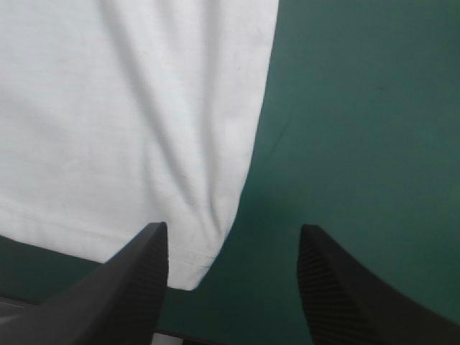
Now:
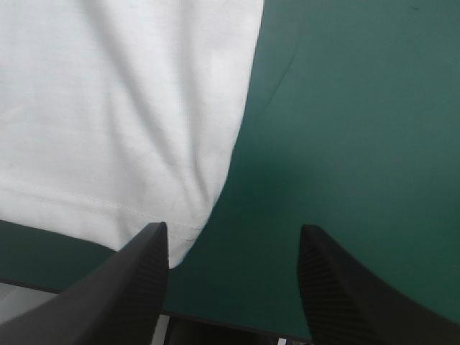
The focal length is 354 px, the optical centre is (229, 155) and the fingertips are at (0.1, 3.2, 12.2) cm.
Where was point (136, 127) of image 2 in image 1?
[166, 175]
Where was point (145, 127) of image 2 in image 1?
[172, 175]
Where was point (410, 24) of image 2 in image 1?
[379, 101]
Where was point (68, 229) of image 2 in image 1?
[105, 258]
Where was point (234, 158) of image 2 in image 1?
[242, 199]
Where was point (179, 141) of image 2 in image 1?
[198, 186]
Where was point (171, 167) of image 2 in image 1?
[191, 207]
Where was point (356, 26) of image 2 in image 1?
[337, 101]
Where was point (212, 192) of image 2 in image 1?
[224, 227]
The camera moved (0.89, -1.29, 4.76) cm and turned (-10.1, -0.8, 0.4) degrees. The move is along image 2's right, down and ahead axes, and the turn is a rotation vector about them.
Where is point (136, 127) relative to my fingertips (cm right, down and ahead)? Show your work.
Match in image 1: (166, 175)
Lens distortion: small
Without the rotation = (166, 175) rotated by (10.1, 0.8, -0.4) degrees = (171, 113)
Parallax in x = 171 - 136 = 35 px
Pixels from centre = 171 - 229 = -58 px
Depth = (focal length * move right - pixels from centre * move ahead) / parallax = (354 * 0.89 - (-58) * 4.76) / 35 = (315.06 - (-276.08)) / 35 = 591.14 / 35 = 16.9 cm
Right of the camera = (x - centre x) * depth / focal length = (136 - 229) * 16.9 / 354 = -4.4 cm
Down from the camera = (y - centre y) * depth / focal length = (127 - 155) * 16.9 / 354 = -1.3 cm
Offset = (right, down, depth) - fingertips = (-4.4, -1.3, 16.9) - (0.1, 3.2, 12.2) = (-4.5, -4.5, 4.7) cm
Would closing now pinch that exact spot? no
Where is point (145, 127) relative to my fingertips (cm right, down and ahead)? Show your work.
Match in image 1: (172, 175)
Lens distortion: small
Without the rotation = (172, 175) rotated by (10.1, 0.8, -0.4) degrees = (177, 113)
Parallax in x = 177 - 145 = 32 px
Pixels from centre = 177 - 229 = -52 px
Depth = (focal length * move right - pixels from centre * move ahead) / parallax = (354 * 0.89 - (-52) * 4.76) / 32 = (315.06 - (-247.52)) / 32 = 562.58 / 32 = 17.6 cm
Right of the camera = (x - centre x) * depth / focal length = (145 - 229) * 17.6 / 354 = -4.2 cm
Down from the camera = (y - centre y) * depth / focal length = (127 - 155) * 17.6 / 354 = -1.4 cm
Offset = (right, down, depth) - fingertips = (-4.2, -1.4, 17.6) - (0.1, 3.2, 12.2) = (-4.3, -4.6, 5.4) cm
Would closing now pinch that exact spot? no
